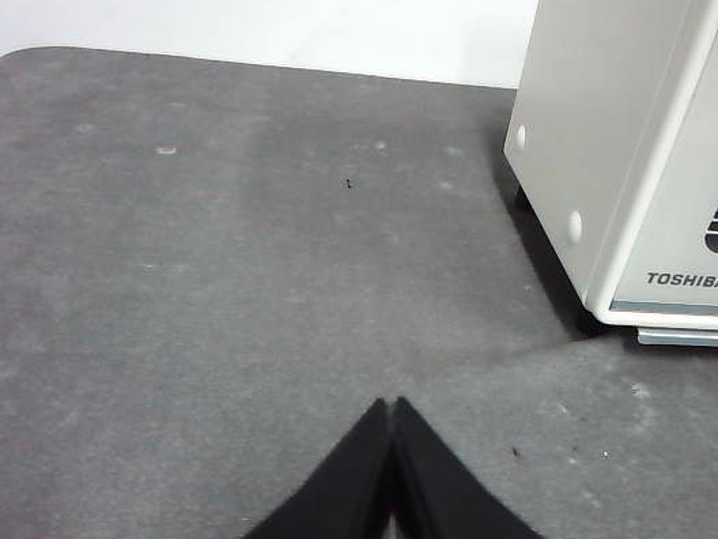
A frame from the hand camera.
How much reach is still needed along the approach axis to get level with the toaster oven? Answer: 6 in.
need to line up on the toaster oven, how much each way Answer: Right 4 in, up 1 in.
